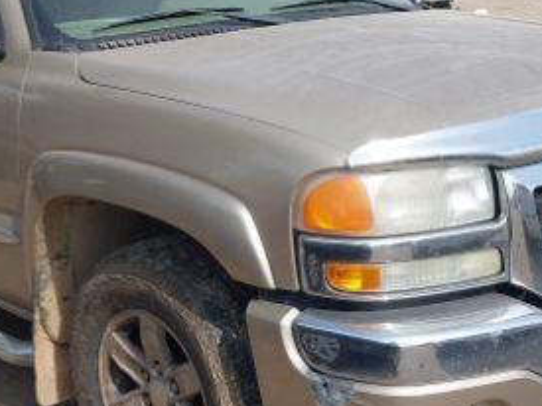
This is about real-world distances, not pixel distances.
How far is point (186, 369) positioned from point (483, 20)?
1774 mm

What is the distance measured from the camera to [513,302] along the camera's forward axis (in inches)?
100

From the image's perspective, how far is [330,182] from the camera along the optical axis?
2.45 metres

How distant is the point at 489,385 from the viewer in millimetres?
2480

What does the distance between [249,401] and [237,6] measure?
4.96 ft

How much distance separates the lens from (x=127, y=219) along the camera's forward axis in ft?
10.5

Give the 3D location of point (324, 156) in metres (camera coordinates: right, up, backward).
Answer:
(0.12, 0.11, -2.46)

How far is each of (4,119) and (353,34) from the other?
45.4 inches

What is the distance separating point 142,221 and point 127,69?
1.50 ft

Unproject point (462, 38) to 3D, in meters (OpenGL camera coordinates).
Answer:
(0.61, 0.53, -3.42)

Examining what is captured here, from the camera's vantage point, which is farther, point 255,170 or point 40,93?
point 40,93

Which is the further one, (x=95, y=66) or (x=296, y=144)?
(x=95, y=66)

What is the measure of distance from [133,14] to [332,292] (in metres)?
1.43

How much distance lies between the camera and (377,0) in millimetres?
4080

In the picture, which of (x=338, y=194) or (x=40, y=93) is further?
(x=40, y=93)

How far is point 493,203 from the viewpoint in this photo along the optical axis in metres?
2.53

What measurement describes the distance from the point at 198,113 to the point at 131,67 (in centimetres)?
41

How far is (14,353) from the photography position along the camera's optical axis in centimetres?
349

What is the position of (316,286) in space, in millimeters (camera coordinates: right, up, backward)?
(105, -195, -2496)

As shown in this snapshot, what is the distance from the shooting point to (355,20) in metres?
3.69

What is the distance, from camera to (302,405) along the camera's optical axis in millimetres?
2547
